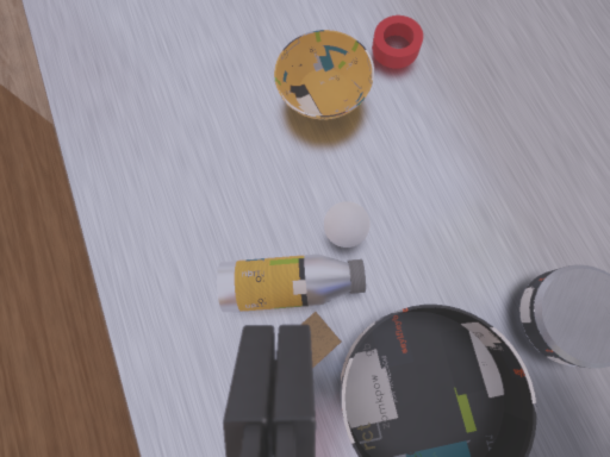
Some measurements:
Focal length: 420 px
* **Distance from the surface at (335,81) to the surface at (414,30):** 98 mm
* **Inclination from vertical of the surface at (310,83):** 90 degrees
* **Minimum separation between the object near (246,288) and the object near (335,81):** 131 mm
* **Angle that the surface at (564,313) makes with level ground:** 0 degrees
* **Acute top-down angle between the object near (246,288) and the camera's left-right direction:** 4 degrees
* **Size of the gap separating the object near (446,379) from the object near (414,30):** 255 mm
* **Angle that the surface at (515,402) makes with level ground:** 89 degrees
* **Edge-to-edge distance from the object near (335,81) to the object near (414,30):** 24 mm
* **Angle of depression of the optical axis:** 75 degrees
